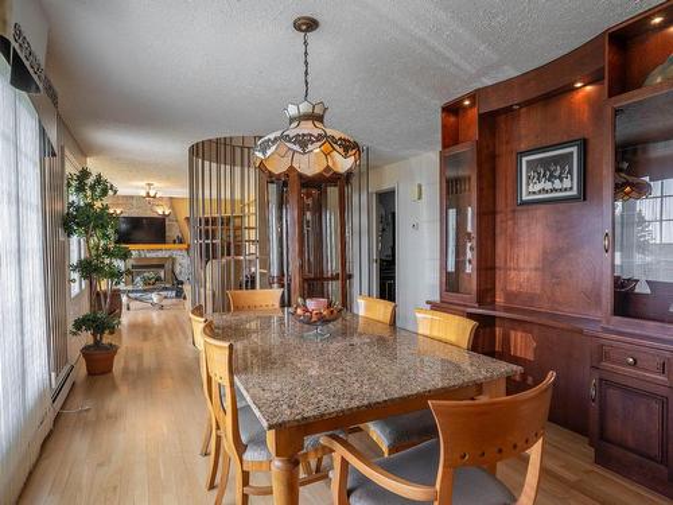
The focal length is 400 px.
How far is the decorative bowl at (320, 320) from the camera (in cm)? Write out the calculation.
Opposite edges: (291, 311), (342, 311)
Real size ≈ 26.7 cm
Size in pixels = 342 - 291 = 51 px
Depth = focal length · real size / size in pixels = 400 · 26.7 / 51 = 209.4 cm
